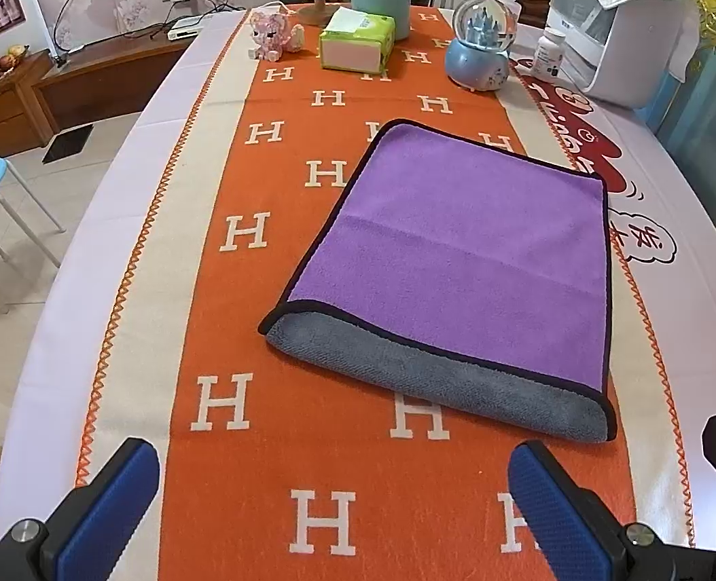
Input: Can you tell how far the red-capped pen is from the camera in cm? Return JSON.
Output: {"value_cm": null}
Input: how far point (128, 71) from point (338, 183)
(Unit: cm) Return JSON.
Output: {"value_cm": 196}
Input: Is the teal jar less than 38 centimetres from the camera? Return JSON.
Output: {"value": false}
